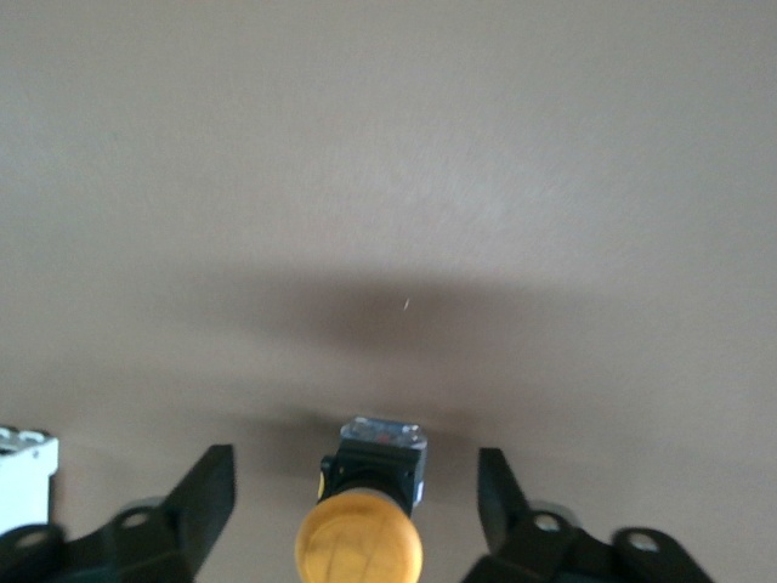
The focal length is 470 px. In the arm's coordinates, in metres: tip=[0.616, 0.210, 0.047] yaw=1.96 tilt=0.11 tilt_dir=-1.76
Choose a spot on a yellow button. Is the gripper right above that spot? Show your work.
Yellow button: pixel (357, 537)
Where the gripper would land: (360, 464)
Offset right in the image ~ 0.003 m
Offset up in the image ~ -0.008 m
Image right, in the arm's axes = (cos(yaw), sin(yaw)) = (cos(1.96), sin(1.96)) = (-0.379, 0.925)
Image up, in the arm's axes = (-sin(yaw), cos(yaw)) = (-0.925, -0.379)
Move = offset right * image right + offset up * image up = 0.003 * (-0.379, 0.925) + (-0.008) * (-0.925, -0.379) = (0.006, 0.006) m
Target = tip + move = (0.616, 0.210) + (0.006, 0.006) = (0.622, 0.216) m
Length of the move = sqrt(0.006**2 + 0.006**2) = 0.008 m
Lined up (within 0.02 m)? 0.008 < 0.02, so yes
